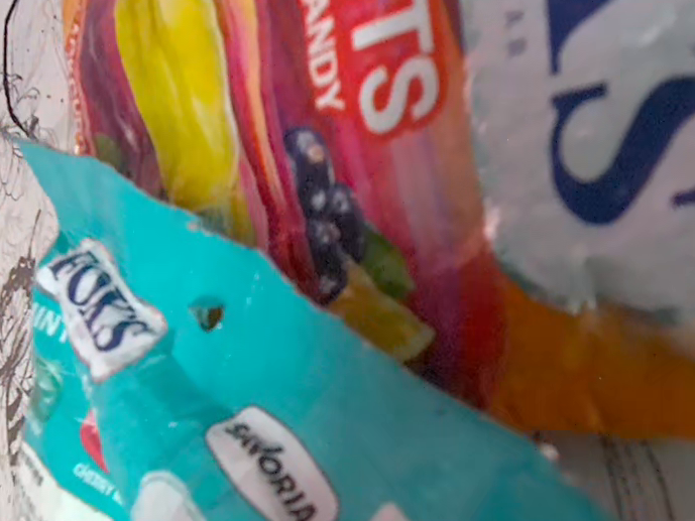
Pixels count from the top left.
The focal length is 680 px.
Operator: Identify whichever of point [116, 113] and point [564, 364] lies farther from the camera. Tell me briefly.
Robot: Point [116, 113], I'd say.
Operator: Need to know how much deeper point [19, 245] is than point [551, 328]. I need it in mm. Tell me briefly.
Robot: 147 millimeters.
Operator: Is the camera more than 200 millimeters away from point [592, 467]? (yes/no)
Robot: no
Operator: Estimate how far point [116, 113] lies from point [591, 267] in the physical scene. I need it in mm. Tell me briefly.
Robot: Around 97 millimeters, point to point.
Operator: I want to know how far point [564, 364] is from point [551, 328]. I need it in mm. Tell me briefly.
Robot: They're about 5 millimeters apart.
